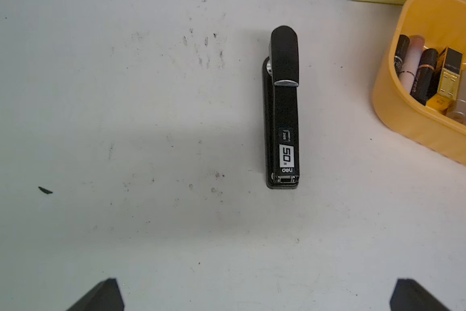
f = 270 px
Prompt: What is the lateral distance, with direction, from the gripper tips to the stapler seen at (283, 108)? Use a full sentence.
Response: Laterally, the stapler seen at (283, 108) lies away from the gripper tips by 0.7 inches to the right.

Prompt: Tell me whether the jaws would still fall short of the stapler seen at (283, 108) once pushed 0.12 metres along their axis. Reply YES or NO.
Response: YES

